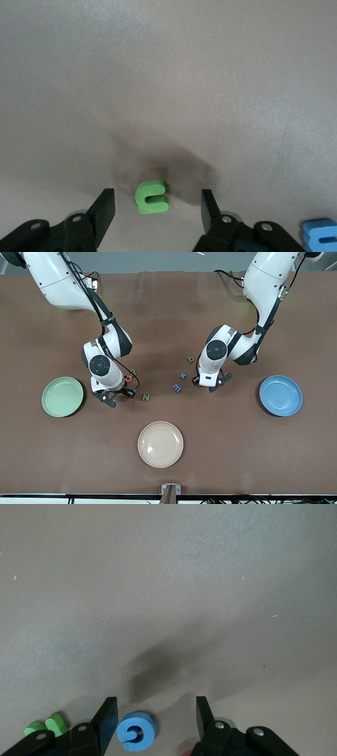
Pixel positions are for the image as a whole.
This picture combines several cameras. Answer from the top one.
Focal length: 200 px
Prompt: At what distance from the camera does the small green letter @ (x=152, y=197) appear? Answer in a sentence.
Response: The small green letter @ (x=152, y=197) lies at roughly 0.158 meters from the camera.

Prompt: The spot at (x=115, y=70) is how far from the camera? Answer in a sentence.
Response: The z-distance from the camera to the spot at (x=115, y=70) is 0.141 meters.

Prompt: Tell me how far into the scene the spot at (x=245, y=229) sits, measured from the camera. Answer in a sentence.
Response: As far as I can tell, the spot at (x=245, y=229) is 0.112 meters from the camera.

